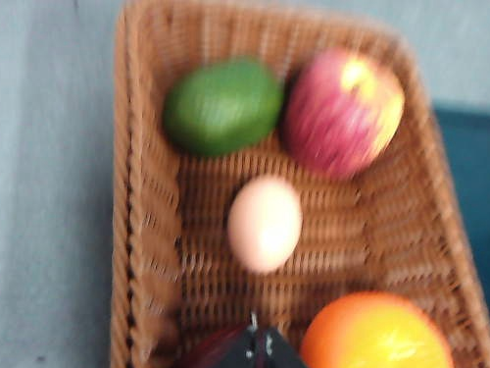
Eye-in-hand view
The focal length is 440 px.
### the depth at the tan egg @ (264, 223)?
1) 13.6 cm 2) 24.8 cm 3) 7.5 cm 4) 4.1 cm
2) 24.8 cm

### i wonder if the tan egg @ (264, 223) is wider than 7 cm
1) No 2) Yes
1) No

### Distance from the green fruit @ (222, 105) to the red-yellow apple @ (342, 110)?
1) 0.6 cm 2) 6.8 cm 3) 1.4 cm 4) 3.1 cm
2) 6.8 cm

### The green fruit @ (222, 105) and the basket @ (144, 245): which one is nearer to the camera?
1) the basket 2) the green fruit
1) the basket

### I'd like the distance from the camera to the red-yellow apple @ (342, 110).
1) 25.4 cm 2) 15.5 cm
1) 25.4 cm

